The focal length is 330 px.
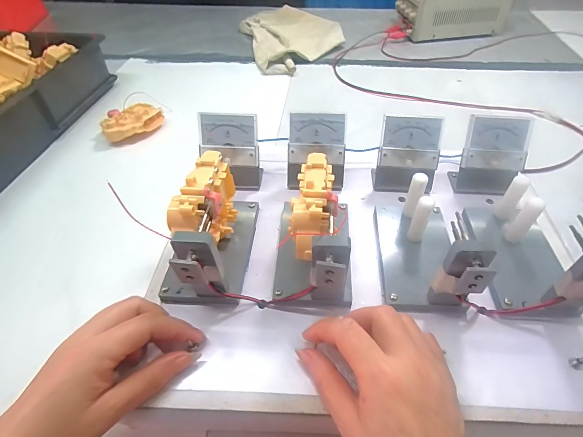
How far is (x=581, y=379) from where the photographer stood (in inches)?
9.26

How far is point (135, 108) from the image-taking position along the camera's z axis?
592 mm

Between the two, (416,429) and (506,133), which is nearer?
(416,429)

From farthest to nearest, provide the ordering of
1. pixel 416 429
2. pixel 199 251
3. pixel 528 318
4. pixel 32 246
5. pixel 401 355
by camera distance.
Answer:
pixel 32 246 → pixel 528 318 → pixel 199 251 → pixel 401 355 → pixel 416 429

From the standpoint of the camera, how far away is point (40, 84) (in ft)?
1.793

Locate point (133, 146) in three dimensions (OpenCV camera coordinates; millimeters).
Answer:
(-265, -121, 582)

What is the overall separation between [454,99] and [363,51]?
27.0 centimetres

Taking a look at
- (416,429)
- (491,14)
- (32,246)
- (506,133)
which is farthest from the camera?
(491,14)

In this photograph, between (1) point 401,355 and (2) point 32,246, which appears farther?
(2) point 32,246

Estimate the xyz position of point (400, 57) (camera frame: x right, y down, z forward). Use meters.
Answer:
(0.268, -0.392, 0.813)

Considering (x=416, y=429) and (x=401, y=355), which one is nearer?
(x=416, y=429)

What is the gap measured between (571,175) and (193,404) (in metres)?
0.600

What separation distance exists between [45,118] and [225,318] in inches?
19.51

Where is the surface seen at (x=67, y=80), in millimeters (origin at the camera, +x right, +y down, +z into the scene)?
(-378, -232, 595)

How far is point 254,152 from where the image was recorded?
0.366 m

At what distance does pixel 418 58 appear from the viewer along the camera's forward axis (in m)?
0.815

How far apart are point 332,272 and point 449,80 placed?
0.691m

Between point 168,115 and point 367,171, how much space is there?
392 mm

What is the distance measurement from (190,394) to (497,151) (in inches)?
14.94

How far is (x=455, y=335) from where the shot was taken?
0.861 feet

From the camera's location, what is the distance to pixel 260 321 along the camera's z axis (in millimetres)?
280

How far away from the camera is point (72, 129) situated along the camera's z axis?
0.597 m

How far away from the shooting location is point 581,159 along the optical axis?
518 mm
